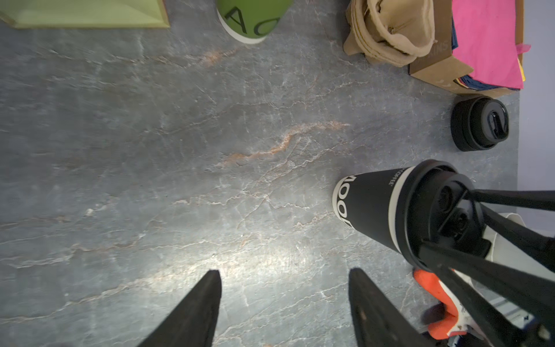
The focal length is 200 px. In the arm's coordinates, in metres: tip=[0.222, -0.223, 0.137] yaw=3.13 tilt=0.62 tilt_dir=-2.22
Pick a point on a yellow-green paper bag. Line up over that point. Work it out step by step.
Yellow-green paper bag: pixel (55, 15)
Going straight down, the gripper lands at: (232, 224)
Gap right in the image ≈ -0.135 m
Gap up in the image ≈ 0.162 m
Image right, in the arm's axes = (cos(yaw), sin(yaw)) = (cos(3.13), sin(3.13)) = (-1.000, 0.012)
Image up, in the arm's axes = (-sin(yaw), cos(yaw)) = (-0.012, -1.000)
Move = gap right · image right + gap up · image up = -0.135 · (-1.000, 0.012) + 0.162 · (-0.012, -1.000) = (0.133, -0.164) m
New position = tip + move = (0.222, -0.223) + (0.133, -0.164) = (0.355, -0.387) m
Length of the move = √(0.133² + (-0.164)²) = 0.211 m
Already lined up (within 0.02 m)? 0.211 ≥ 0.02, so no
